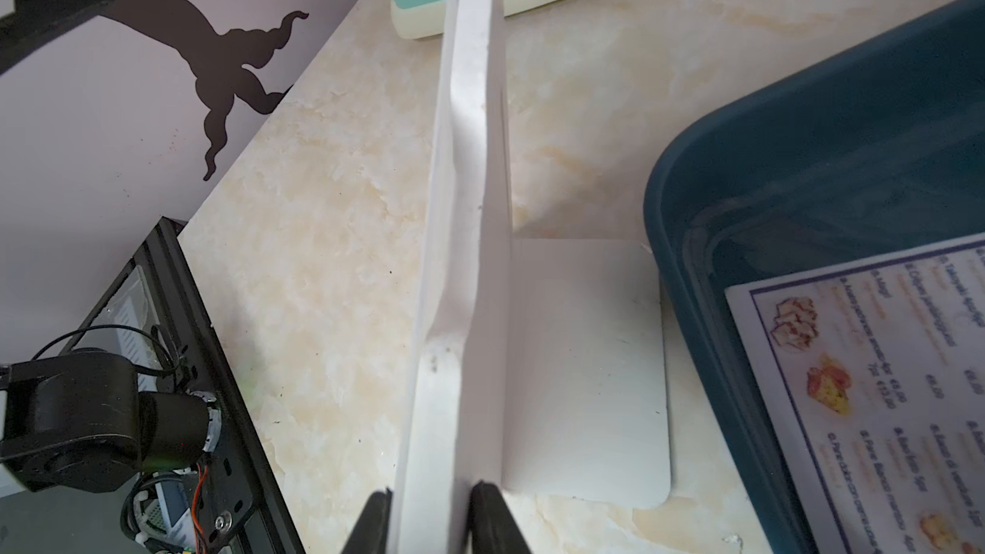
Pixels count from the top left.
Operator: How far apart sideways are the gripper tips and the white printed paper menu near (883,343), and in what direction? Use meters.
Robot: Right by 0.218 m.
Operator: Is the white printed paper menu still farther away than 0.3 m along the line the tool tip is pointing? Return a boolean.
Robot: False
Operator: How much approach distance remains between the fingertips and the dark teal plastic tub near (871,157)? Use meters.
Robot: 0.161 m.
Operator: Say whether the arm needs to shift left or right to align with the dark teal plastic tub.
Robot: Right.
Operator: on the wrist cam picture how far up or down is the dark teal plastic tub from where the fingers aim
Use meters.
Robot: Up by 0.046 m.
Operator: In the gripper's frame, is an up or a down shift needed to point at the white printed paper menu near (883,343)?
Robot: Down.
